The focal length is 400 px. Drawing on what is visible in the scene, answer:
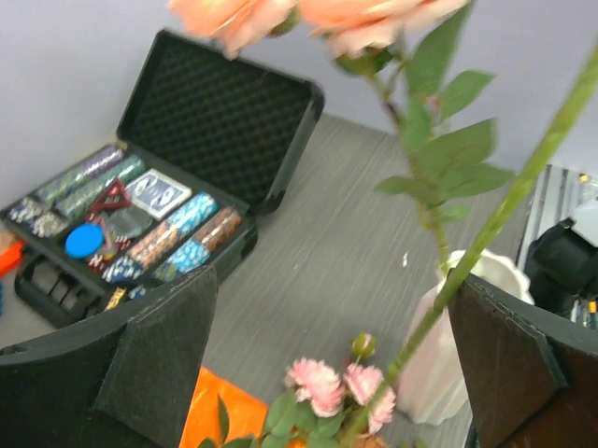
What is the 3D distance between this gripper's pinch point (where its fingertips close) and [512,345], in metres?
0.072

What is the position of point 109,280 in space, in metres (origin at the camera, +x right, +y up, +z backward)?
(-0.235, -0.071, -0.526)

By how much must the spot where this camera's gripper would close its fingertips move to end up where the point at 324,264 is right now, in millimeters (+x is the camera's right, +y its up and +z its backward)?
(29, -42, -457)

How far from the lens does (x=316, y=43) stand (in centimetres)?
79.9

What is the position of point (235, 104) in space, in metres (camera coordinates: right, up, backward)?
(-0.099, 0.192, -0.658)

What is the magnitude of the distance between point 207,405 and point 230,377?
4.0cm

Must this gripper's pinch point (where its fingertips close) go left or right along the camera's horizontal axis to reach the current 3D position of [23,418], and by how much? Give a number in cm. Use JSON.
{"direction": "left", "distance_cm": 5.1}

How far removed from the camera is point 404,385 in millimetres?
415

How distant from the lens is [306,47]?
0.819 metres

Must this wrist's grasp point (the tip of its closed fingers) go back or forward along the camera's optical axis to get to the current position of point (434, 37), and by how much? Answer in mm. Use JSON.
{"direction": "forward", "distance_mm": 32}

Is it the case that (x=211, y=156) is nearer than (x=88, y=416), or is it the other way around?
(x=88, y=416)

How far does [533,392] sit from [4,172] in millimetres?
752

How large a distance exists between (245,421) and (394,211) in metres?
0.391

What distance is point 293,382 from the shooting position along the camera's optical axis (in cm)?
43.9

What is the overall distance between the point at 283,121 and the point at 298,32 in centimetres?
29.7

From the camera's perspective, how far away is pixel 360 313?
54.9 cm

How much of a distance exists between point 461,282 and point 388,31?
4.08 inches

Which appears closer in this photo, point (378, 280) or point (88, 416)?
point (88, 416)

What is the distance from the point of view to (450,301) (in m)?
0.136

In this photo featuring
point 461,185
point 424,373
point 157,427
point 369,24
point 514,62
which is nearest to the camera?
point 157,427

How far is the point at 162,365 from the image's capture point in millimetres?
106

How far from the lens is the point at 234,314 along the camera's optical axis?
1.833 ft

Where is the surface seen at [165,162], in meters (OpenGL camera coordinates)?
(-0.216, 0.100, -0.683)

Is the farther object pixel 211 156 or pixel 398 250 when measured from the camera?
pixel 211 156

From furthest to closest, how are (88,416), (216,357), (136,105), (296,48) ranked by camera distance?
1. (296,48)
2. (136,105)
3. (216,357)
4. (88,416)

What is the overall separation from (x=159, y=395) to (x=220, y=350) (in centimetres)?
44.1

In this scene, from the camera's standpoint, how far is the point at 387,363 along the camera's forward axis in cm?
50.0
